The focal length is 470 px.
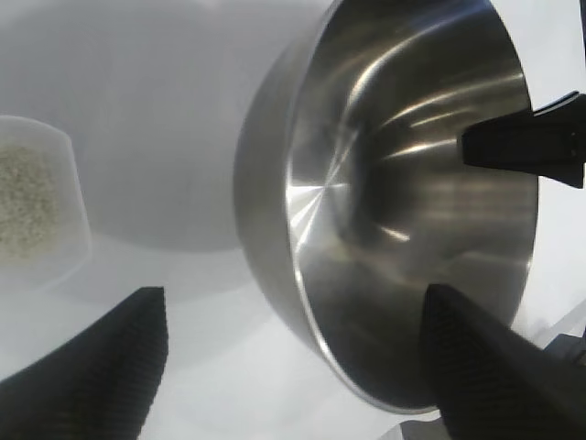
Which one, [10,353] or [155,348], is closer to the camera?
[155,348]

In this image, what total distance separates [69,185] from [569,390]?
0.821 ft

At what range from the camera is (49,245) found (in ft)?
0.83

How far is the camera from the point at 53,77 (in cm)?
25.3

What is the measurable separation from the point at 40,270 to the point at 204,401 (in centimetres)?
13.2

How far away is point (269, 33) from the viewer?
0.33 meters

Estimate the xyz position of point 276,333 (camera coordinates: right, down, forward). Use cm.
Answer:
(-1.6, 9.0, 33.9)

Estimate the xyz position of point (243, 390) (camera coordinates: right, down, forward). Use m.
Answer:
(-0.038, 0.125, 0.325)

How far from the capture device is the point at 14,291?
0.799 ft

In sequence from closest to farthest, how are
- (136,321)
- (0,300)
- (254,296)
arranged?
(136,321), (0,300), (254,296)

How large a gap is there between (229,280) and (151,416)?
0.304 ft

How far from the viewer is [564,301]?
1.867 feet

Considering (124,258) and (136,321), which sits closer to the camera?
(136,321)

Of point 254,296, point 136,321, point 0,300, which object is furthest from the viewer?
point 254,296

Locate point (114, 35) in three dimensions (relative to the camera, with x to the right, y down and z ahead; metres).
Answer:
(-0.104, -0.098, 0.270)

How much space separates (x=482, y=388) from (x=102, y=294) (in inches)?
9.11

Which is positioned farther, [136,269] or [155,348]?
[136,269]

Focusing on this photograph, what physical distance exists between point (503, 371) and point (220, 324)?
0.25 m

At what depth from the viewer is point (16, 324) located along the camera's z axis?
24.5 centimetres

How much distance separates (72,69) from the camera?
0.846 feet

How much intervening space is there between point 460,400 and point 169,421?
24.4 cm

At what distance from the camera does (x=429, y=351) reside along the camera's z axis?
117mm

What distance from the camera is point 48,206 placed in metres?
0.25
